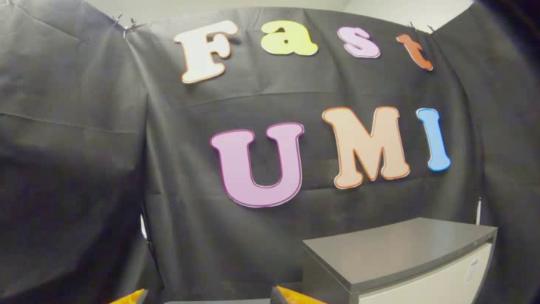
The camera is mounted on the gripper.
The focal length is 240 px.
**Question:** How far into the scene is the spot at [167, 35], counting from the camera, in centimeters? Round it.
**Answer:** about 40 cm

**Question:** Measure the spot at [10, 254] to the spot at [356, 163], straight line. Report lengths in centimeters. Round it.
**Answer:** about 53 cm

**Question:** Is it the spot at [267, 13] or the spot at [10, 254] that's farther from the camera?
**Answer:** the spot at [267, 13]

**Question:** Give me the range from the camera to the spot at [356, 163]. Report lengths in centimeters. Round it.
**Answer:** about 38 cm

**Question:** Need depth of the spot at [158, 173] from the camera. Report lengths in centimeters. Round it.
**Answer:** about 36 cm

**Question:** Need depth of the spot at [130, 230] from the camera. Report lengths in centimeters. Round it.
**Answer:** about 31 cm

